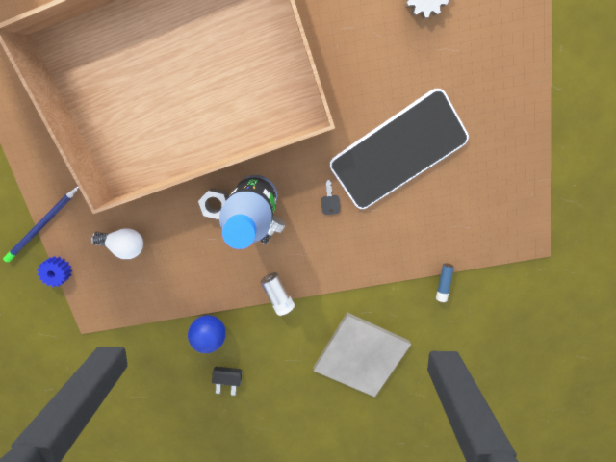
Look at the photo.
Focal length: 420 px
camera to the bolt located at [275, 225] distance pls 19.8 inches
How far is the key located at [330, 201] from me, looking through this camera? 20.3 inches
The bottle located at [248, 212] vs the bulb located at [120, 243], which is nearer the lens? the bottle
Is the battery located at [277, 294] less than 50 inches away from where the picture was taken? yes
I want to know how far pixel [580, 139] is from the camera. 19.5 inches
